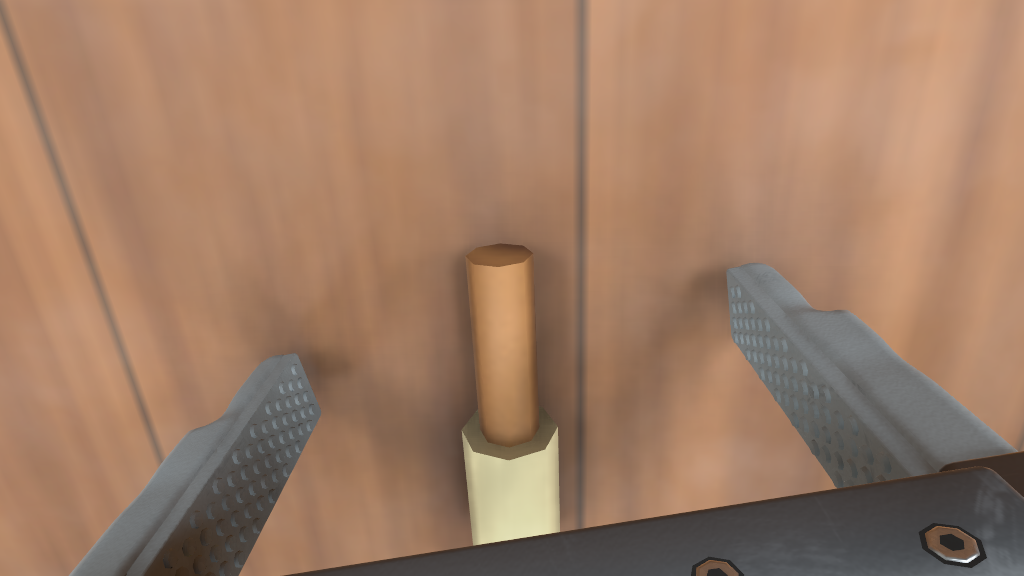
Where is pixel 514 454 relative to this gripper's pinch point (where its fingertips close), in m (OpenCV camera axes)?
(0.001, 0.027, -0.004)

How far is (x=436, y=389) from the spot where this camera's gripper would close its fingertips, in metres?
0.031

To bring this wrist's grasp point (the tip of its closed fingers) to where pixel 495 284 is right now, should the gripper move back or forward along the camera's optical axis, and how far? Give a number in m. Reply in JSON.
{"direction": "back", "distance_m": 0.019}

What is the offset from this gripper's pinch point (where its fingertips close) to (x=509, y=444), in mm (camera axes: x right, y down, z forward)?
(-1, 26, -2)

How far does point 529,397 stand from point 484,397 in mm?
11

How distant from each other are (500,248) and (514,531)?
0.076 metres

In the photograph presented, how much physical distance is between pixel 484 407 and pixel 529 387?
13 mm

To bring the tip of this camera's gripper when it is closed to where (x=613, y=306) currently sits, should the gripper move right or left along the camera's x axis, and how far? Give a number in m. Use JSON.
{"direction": "right", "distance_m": 0.027}

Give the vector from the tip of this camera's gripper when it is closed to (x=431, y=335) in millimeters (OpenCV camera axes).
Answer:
(-22, -2, 10)

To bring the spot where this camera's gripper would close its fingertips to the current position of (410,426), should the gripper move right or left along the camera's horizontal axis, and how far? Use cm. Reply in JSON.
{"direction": "left", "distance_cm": 3.0}

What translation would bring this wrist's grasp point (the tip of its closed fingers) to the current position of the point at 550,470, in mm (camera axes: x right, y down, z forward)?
(10, 34, 4)

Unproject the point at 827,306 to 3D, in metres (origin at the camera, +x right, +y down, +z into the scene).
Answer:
(0.085, 0.005, 0.157)

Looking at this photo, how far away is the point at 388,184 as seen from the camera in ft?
0.475

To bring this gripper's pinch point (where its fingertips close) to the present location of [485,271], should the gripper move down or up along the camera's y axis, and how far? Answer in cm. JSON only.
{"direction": "up", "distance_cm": 1.8}

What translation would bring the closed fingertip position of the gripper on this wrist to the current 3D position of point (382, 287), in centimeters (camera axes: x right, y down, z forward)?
(-3.5, -1.5, 0.4)

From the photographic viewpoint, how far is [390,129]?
0.457 feet

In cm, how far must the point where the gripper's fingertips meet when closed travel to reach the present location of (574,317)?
1.9

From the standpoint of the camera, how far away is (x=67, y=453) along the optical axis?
17.9 cm

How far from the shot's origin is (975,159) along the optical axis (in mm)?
141

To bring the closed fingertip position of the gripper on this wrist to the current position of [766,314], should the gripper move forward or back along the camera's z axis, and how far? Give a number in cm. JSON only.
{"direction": "back", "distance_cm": 3.2}
